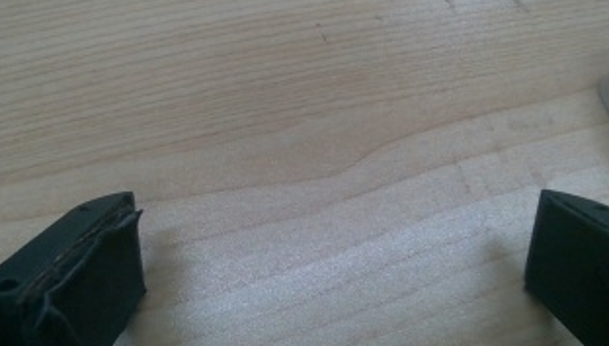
Operator: what is distance of the surface at (291, 300) to the camera
[a] 3 centimeters [b] 17 centimeters [c] 10 centimeters [d] 6 centimeters
Robot: [c]
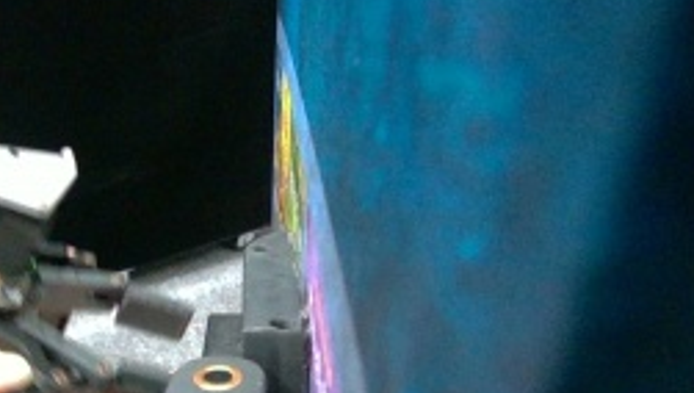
Operator: what is distance of the surface at (258, 159) to the camera
[a] 157 centimeters [b] 224 centimeters
Robot: [a]
